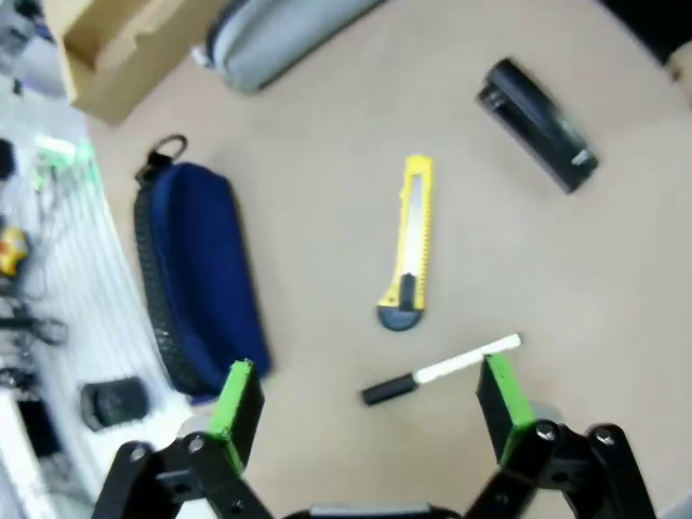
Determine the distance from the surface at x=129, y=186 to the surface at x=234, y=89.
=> Roughly 17.4 cm
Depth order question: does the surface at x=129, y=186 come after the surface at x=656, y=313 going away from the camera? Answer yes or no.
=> Yes
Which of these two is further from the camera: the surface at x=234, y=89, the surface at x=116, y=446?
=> The surface at x=116, y=446
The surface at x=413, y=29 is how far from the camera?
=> Roughly 34.2 cm
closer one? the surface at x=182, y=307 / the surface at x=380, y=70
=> The surface at x=182, y=307
